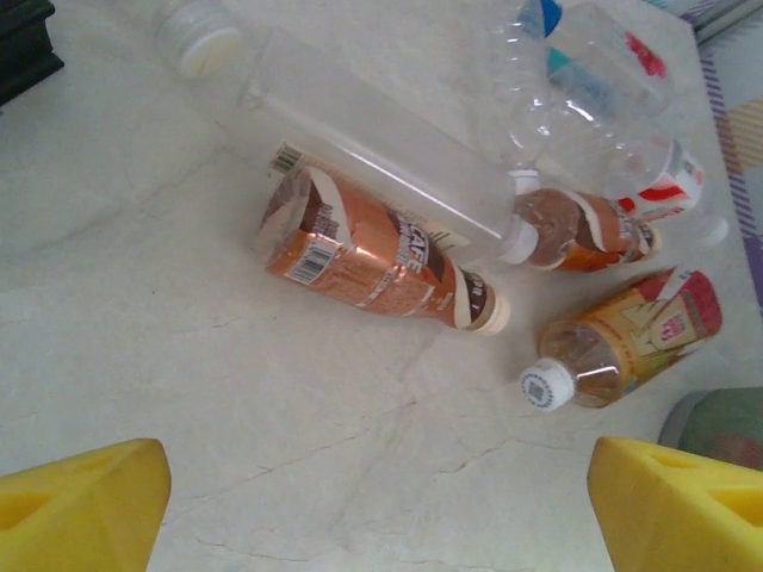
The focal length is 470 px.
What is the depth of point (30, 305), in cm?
20.9
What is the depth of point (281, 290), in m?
0.267
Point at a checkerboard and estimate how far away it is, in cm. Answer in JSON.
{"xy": [22, 42], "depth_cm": 20.4}
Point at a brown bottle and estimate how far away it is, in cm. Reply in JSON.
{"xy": [382, 256], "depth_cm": 23.2}
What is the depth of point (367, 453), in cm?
27.1
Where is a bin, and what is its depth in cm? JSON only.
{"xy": [721, 423], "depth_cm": 37.8}
